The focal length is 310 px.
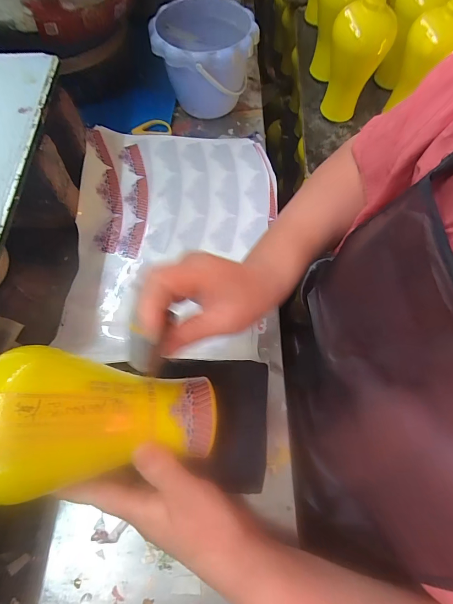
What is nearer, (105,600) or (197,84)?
(105,600)

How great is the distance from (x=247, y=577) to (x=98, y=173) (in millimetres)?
502

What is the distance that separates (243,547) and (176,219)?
391 millimetres

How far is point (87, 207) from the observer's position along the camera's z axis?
0.451 metres

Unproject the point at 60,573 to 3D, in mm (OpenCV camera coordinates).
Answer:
(-158, 261, 297)

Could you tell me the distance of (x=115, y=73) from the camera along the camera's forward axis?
0.542 metres

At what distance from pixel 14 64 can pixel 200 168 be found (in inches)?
10.07

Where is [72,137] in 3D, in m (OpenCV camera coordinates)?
(-0.200, -0.214, 0.418)

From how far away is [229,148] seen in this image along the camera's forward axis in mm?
519

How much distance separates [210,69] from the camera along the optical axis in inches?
17.70

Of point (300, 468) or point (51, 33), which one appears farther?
point (51, 33)

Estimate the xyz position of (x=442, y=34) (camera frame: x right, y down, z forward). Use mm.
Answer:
(354, -435, 510)

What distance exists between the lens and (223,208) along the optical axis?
0.471 meters

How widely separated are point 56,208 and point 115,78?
295 mm

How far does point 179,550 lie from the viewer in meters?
0.217

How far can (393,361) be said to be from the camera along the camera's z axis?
22.0 cm

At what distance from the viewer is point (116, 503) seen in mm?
232

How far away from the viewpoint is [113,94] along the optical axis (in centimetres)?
57.1

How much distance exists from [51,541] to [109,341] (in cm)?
20.4

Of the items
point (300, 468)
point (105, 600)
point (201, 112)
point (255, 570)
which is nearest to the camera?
point (255, 570)

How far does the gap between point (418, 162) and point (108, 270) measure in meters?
0.362

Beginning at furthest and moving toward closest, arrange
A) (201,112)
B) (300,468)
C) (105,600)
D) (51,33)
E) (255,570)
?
(201,112) > (51,33) > (300,468) > (105,600) > (255,570)

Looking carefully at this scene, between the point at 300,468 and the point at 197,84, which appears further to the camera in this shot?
the point at 197,84
